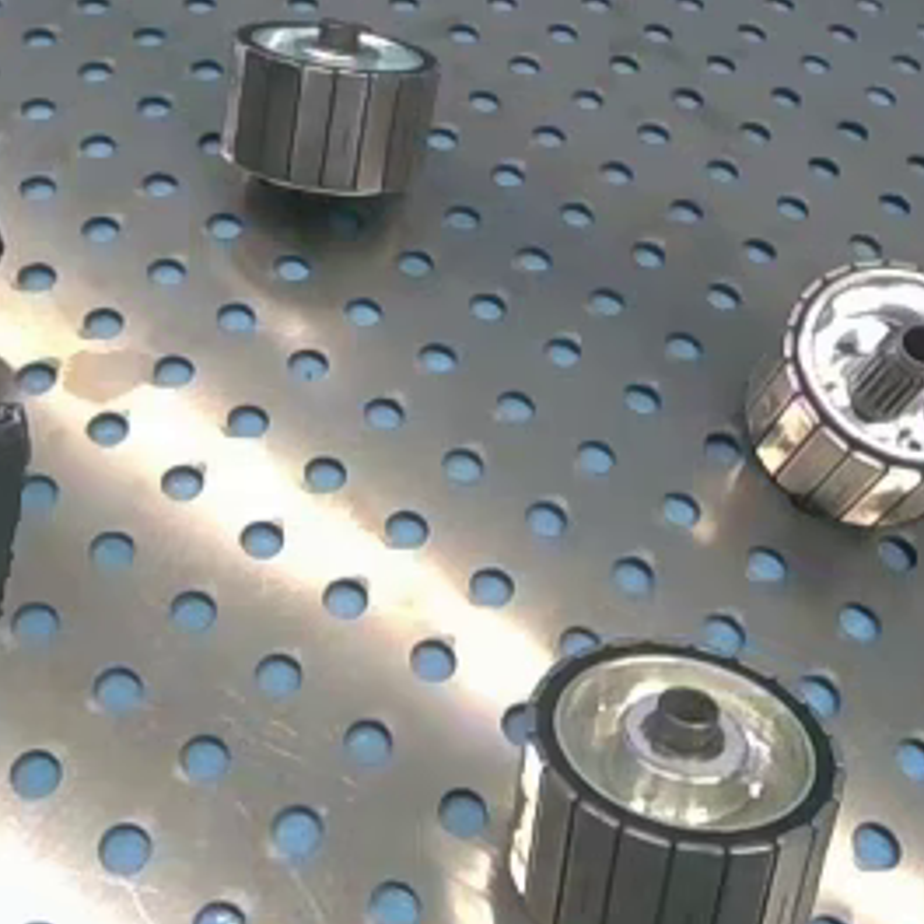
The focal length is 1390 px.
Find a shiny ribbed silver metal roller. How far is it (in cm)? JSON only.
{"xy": [680, 778], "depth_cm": 16.3}
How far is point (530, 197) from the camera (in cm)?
27.6
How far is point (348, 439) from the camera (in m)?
0.230
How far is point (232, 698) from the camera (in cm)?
19.7
